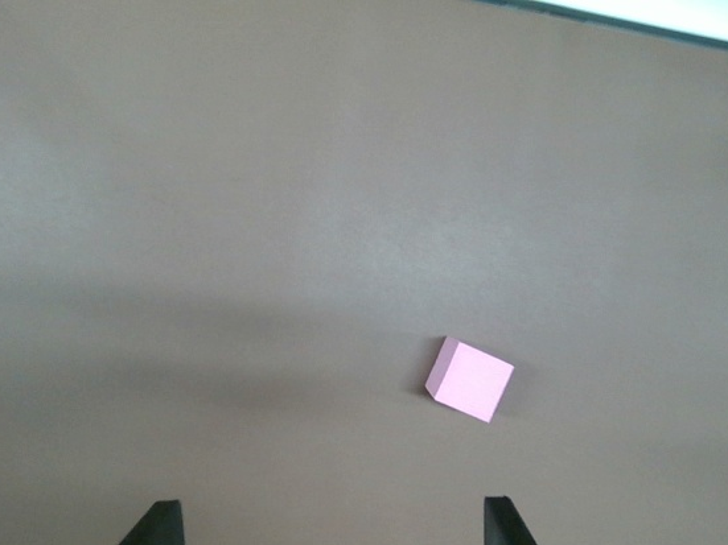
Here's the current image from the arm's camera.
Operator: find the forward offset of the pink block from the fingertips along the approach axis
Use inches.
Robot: 12.7 inches
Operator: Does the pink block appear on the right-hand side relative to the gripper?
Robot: yes
